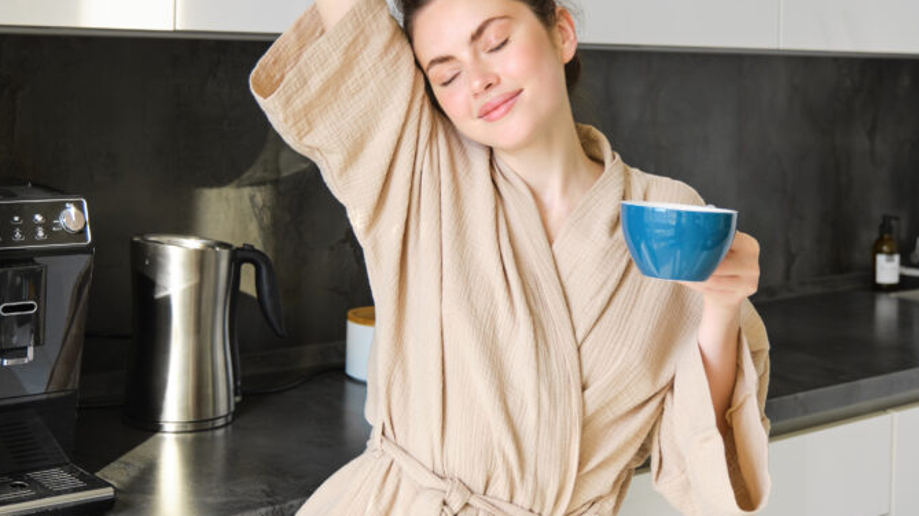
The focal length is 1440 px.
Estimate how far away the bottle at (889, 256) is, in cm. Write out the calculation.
Opposite edges: (887, 214), (887, 289)
Real size ≈ 16.9 cm
Size in the image = 289 - 214 = 75 px
Distance from the camera = focal length · real size / size in the image = 1440 · 16.9 / 75 = 324.5 cm
